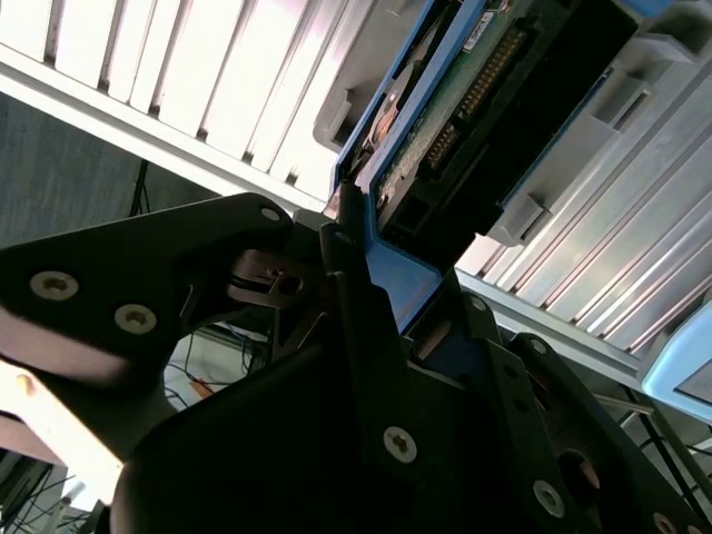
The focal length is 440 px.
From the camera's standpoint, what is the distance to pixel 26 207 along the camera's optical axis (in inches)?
50.08

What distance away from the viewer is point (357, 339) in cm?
8.4

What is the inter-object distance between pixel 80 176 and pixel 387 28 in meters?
1.201

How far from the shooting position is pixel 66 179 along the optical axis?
122.2 centimetres

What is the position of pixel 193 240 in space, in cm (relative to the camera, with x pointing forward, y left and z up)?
(9.2, 3.4, 0.5)

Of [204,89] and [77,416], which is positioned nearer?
[77,416]

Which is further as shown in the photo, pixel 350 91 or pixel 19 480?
pixel 19 480

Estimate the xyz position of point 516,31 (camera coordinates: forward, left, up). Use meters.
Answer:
(0.105, -0.039, 0.056)

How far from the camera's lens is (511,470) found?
0.242 ft

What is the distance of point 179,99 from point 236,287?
29.0cm

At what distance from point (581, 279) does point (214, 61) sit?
14.77 inches

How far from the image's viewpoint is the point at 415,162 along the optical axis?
127 mm

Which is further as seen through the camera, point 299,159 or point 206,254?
point 299,159

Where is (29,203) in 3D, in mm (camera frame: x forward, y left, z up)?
(1263, 942, 175)

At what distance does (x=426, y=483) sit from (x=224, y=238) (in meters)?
0.063

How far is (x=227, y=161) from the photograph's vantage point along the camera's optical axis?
0.367 m

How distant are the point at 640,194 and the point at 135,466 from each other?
0.430 meters

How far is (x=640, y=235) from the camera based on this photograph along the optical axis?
39.6cm

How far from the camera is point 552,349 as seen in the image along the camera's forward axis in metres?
0.125

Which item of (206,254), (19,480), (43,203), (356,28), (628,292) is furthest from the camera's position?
(19,480)

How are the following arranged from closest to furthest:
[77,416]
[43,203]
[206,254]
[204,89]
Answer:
[77,416] → [206,254] → [204,89] → [43,203]

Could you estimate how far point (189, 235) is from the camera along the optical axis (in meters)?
0.093

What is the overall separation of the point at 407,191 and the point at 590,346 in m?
0.428
